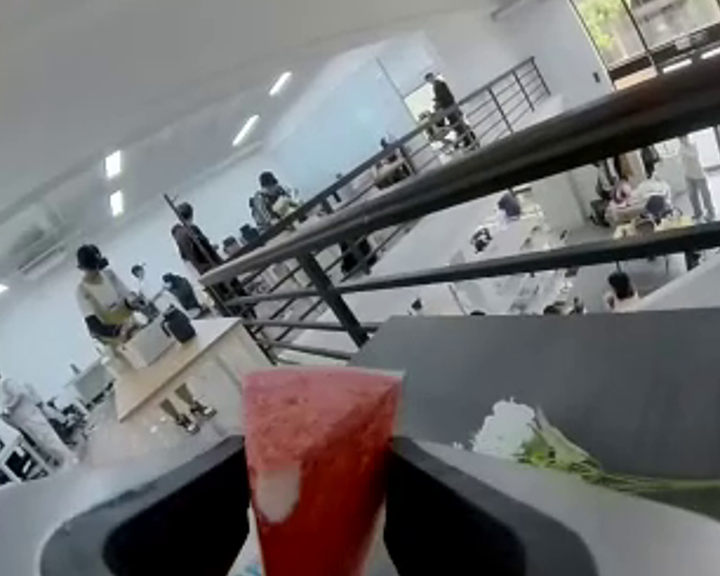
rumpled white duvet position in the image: No rumpled white duvet in this image
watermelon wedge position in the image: (311, 501)
